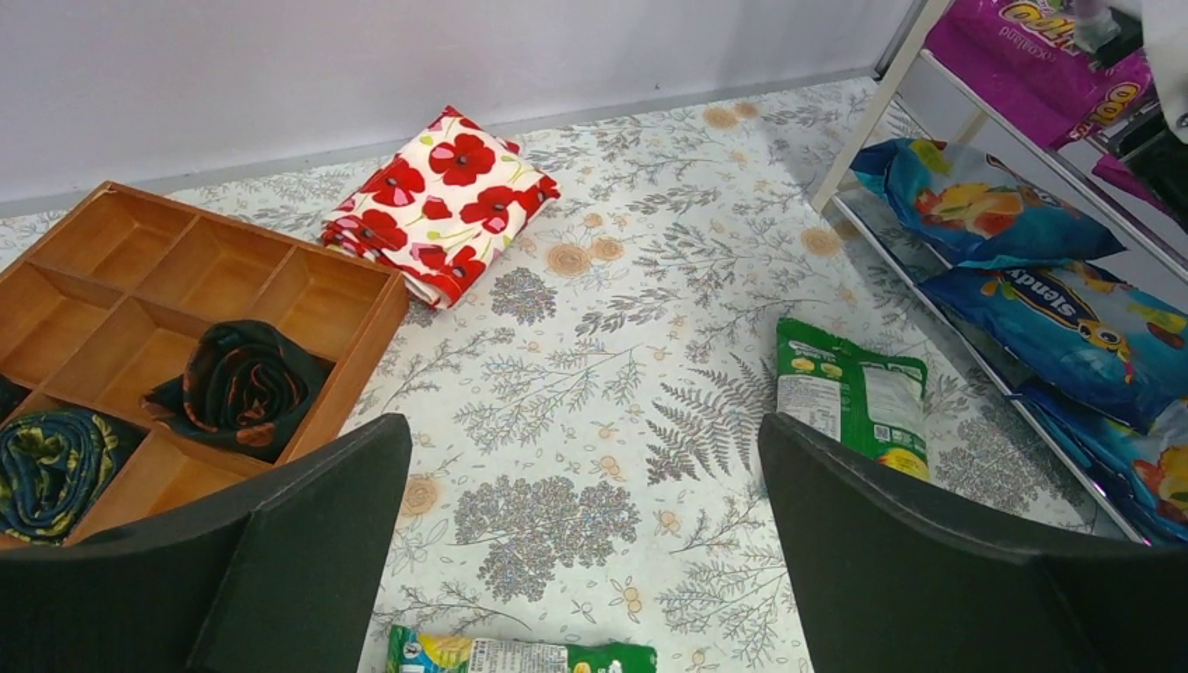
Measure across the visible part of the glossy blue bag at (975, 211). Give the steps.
Actual size ≈ 19.1 cm
Edges: (871, 147), (1059, 264)
Size in the image = √((1059 − 871)² + (264 − 147)²) = 221 px
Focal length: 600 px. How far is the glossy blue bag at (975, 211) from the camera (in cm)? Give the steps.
Distance = focal length × actual size ÷ size in the image = 600 × 19.1 ÷ 221 = 51.9 cm
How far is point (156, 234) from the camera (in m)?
0.51
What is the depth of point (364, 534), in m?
0.12
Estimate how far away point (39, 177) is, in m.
0.52
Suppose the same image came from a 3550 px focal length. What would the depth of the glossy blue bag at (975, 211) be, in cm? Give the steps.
Distance = focal length × actual size ÷ size in the image = 3550 × 19.1 ÷ 221 = 306.8 cm
